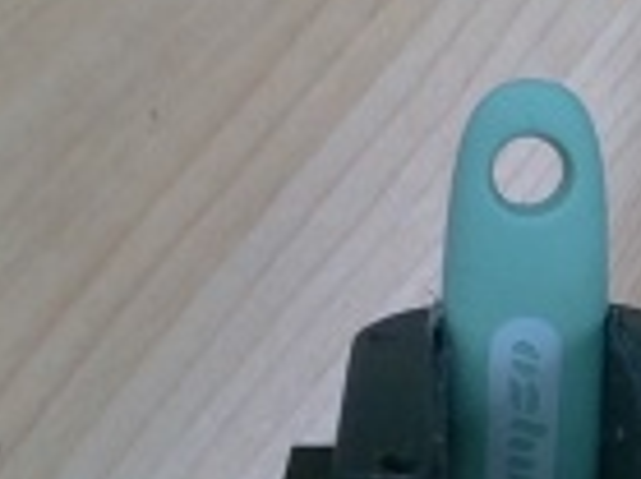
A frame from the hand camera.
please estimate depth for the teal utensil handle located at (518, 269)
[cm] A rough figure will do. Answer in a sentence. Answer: From where the picture was taken, the teal utensil handle located at (518, 269) is about 10cm away.
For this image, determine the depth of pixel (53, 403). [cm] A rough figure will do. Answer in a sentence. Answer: Measured from the camera, pixel (53, 403) is 22cm away.
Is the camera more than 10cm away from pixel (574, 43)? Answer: yes
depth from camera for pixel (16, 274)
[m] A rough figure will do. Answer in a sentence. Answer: The range from the camera to pixel (16, 274) is 0.23m.
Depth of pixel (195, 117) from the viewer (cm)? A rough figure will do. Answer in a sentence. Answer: Pixel (195, 117) is at a depth of 23cm.
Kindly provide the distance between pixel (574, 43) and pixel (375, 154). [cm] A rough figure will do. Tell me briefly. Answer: Straight-line distance, pixel (574, 43) to pixel (375, 154): 5cm.
